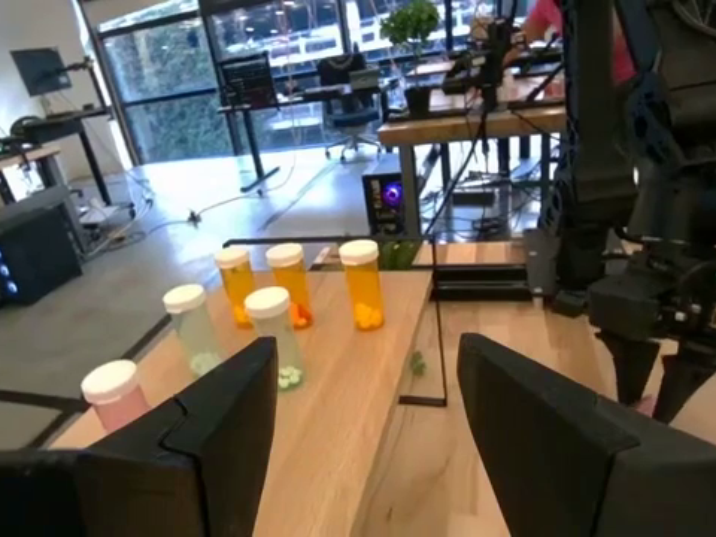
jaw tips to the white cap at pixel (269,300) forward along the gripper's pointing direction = 6.4 in
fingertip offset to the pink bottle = 4.3 in left; 3.0 in down; 3.9 in forward
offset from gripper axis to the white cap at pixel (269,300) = 1.6 in left; 2.2 in down
